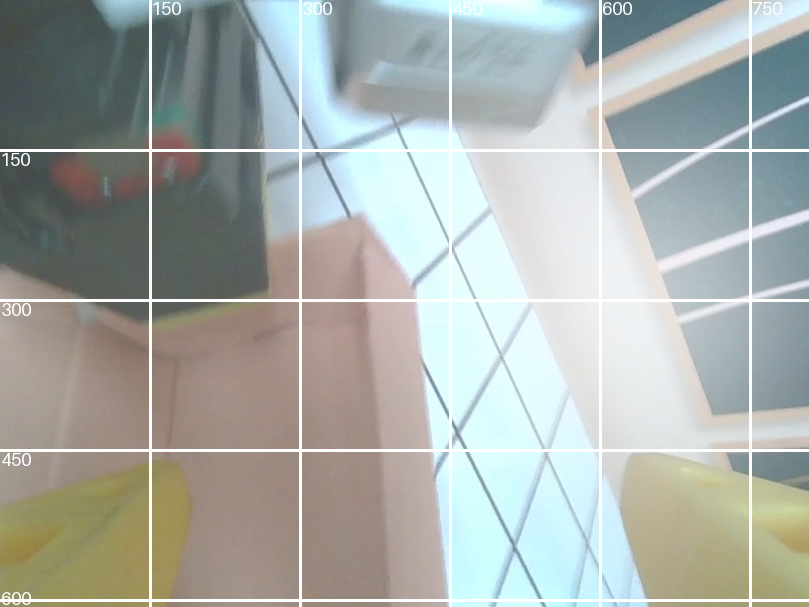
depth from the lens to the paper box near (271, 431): 181 millimeters.
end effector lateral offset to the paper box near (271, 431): Left: 43 millimeters.
